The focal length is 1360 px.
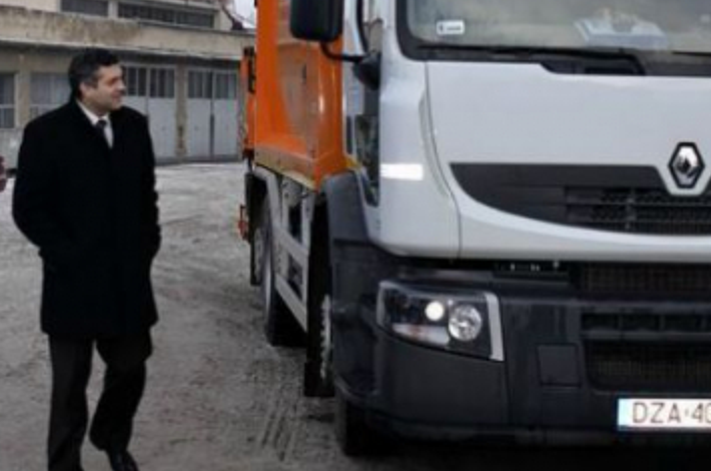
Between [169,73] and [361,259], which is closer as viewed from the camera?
[361,259]

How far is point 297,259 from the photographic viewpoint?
7.83m

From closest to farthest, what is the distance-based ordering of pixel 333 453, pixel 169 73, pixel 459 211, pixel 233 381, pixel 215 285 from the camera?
pixel 459 211
pixel 333 453
pixel 233 381
pixel 215 285
pixel 169 73

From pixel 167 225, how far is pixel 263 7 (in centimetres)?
885

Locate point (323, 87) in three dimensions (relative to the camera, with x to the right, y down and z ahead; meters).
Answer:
(-0.16, -0.74, 6.83)

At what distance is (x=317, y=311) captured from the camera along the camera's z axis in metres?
6.83

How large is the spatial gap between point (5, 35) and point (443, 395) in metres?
34.8

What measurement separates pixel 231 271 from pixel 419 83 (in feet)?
28.3

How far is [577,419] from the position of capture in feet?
17.3

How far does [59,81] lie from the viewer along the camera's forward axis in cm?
4046

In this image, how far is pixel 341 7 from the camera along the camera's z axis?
571cm

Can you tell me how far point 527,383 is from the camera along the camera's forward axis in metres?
5.23

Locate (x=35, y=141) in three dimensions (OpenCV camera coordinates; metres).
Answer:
(-1.32, -0.39, 5.54)

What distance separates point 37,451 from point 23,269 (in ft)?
23.6

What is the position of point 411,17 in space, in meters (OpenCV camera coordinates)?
(0.22, -0.87, 5.39)

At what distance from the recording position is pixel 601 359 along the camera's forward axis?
209 inches

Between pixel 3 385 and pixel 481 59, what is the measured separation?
410 centimetres

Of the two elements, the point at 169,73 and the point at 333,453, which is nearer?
the point at 333,453

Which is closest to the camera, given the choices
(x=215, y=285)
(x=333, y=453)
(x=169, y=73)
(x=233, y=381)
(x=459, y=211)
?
(x=459, y=211)

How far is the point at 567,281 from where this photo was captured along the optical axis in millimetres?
5303

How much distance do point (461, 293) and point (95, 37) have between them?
38.6 m

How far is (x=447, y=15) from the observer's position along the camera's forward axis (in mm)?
5388
